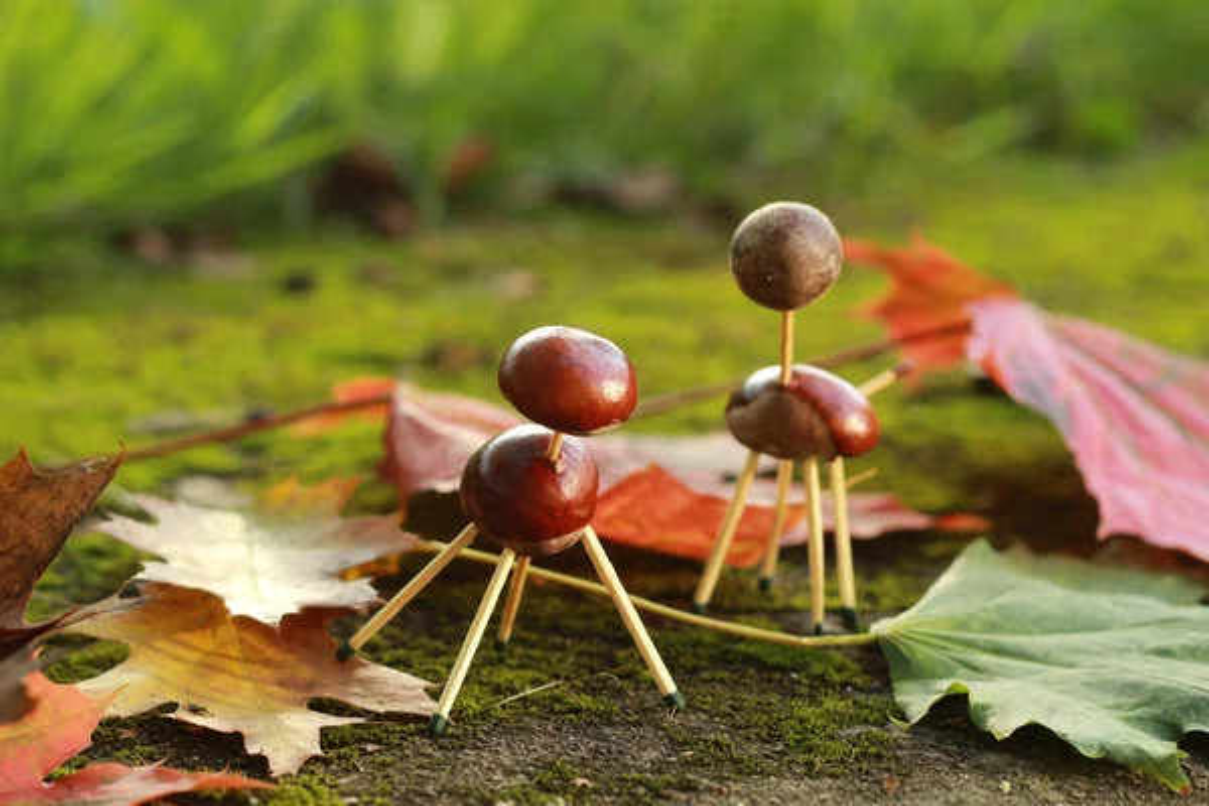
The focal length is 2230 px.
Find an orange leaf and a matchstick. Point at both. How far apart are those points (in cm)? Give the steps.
Orange leaf: pixel (240, 674), depth ≈ 40.6 cm
Matchstick: pixel (470, 643), depth ≈ 39.1 cm
Offset in the image plane ≈ 4.3 cm
Depth offset = 40.6 − 39.1 = 1.5 cm
Distance = √(offset in the image plane² + depth offset²) = √(4.3² + 1.5²) = 4.6 cm
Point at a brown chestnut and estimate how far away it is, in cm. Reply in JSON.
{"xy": [800, 416], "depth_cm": 42.4}
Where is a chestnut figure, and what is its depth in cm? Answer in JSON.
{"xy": [794, 399], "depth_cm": 42.5}
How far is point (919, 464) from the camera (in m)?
0.582
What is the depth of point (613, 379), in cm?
38.0
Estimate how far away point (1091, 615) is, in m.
0.430
